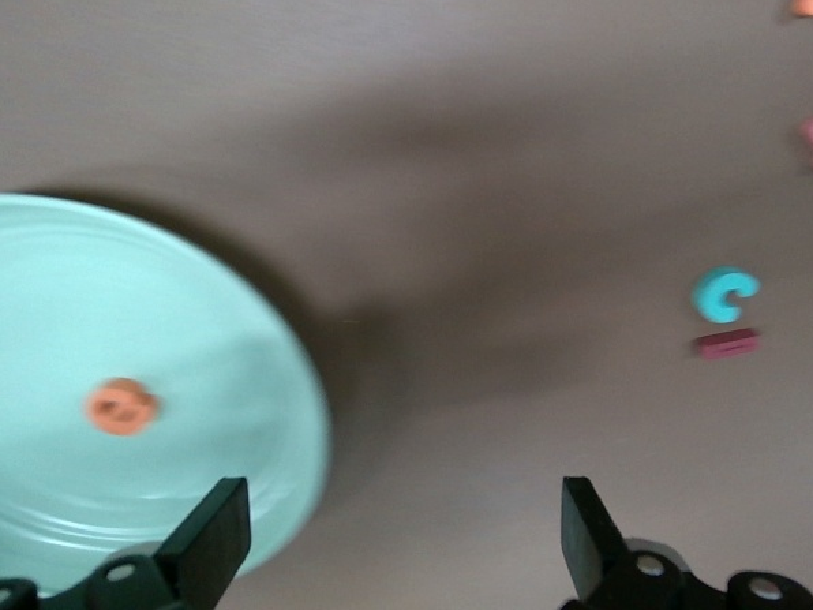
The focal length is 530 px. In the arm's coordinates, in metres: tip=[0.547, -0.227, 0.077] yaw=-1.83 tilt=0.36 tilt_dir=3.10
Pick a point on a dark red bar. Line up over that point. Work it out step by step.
Dark red bar: pixel (734, 343)
Going straight down, the gripper lands at: (402, 348)
Gap right in the picture ~ 0.155 m
Gap up in the picture ~ -0.004 m
Picture right, in the arm's axes = (cos(yaw), sin(yaw)) = (cos(-1.83), sin(-1.83)) = (-0.256, -0.967)
Picture up, in the arm's axes = (-sin(yaw), cos(yaw)) = (0.967, -0.256)
Move = gap right * picture right + gap up * picture up = 0.155 * (-0.256, -0.967) + (-0.004) * (0.967, -0.256) = (-0.044, -0.149) m
New position = tip + move = (0.547, -0.227) + (-0.044, -0.149) = (0.503, -0.376) m
Length of the move = sqrt((-0.044)**2 + (-0.149)**2) = 0.155 m
Lined up before moving (within 0.02 m)? 0.155 >= 0.02, so no
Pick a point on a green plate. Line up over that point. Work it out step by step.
Green plate: pixel (107, 296)
Going straight down, the gripper lands at: (402, 348)
Gap right in the picture ~ -0.118 m
Gap up in the picture ~ 0.035 m
Picture right, in the arm's axes = (cos(yaw), sin(yaw)) = (cos(-1.83), sin(-1.83)) = (-0.256, -0.967)
Picture up, in the arm's axes = (-sin(yaw), cos(yaw)) = (0.967, -0.256)
Move = gap right * picture right + gap up * picture up = -0.118 * (-0.256, -0.967) + 0.035 * (0.967, -0.256) = (0.064, 0.105) m
New position = tip + move = (0.547, -0.227) + (0.064, 0.105) = (0.611, -0.122) m
Length of the move = sqrt(0.064**2 + 0.105**2) = 0.123 m
Lined up before moving (within 0.02 m)? 0.123 >= 0.02, so no
